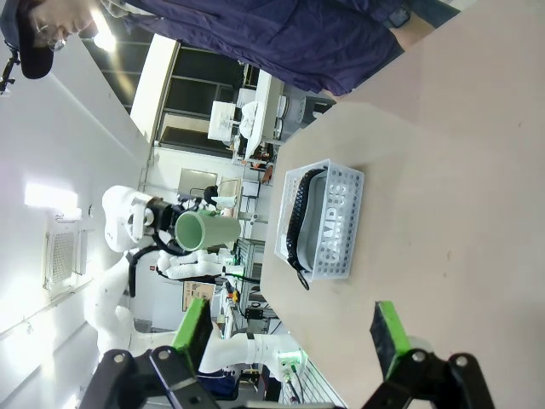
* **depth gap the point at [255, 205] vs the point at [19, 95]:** 3.0 m.
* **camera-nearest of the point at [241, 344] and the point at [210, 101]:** The point at [241, 344].
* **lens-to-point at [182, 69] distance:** 4.4 m.
